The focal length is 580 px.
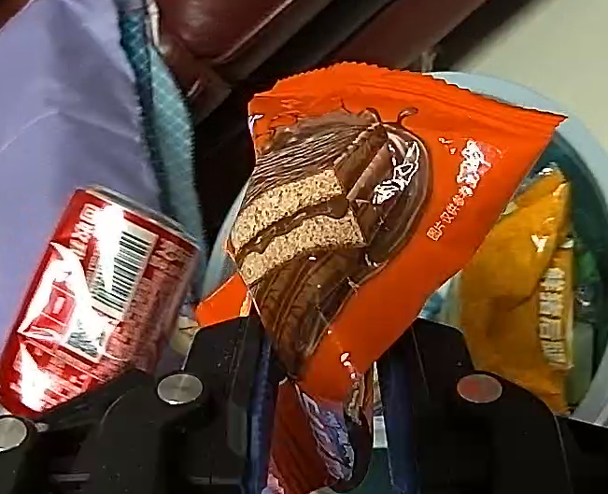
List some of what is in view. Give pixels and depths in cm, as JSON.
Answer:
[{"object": "orange snack wrapper", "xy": [384, 208], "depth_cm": 8.7}, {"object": "yellow-orange packet", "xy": [523, 292], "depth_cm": 24.9}]

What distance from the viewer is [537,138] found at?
83mm

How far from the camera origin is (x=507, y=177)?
3.31 inches

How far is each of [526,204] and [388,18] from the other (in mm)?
454

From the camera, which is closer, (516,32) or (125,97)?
(125,97)

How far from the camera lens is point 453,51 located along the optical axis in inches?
32.43

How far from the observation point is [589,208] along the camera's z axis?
0.814 feet

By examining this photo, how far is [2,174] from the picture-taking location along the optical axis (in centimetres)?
40.7

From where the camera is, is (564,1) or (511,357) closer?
(511,357)

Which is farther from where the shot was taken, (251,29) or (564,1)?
(564,1)

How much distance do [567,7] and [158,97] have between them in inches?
23.93

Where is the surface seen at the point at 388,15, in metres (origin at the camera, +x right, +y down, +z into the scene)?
(0.098, -0.268, 0.626)

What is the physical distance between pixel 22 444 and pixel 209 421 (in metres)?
0.027

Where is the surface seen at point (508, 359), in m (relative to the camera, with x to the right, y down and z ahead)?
(0.089, 0.053, 0.242)

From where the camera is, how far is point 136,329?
0.203m

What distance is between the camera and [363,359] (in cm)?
8.8

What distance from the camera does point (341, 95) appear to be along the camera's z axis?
10.3cm

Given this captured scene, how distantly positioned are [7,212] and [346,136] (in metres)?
0.362
